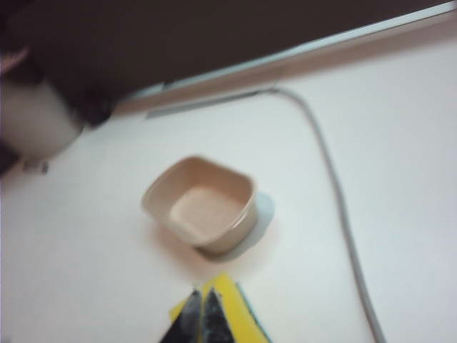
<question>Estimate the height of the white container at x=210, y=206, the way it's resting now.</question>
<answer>0.045 m</answer>
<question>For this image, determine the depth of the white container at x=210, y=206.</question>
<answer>0.457 m</answer>
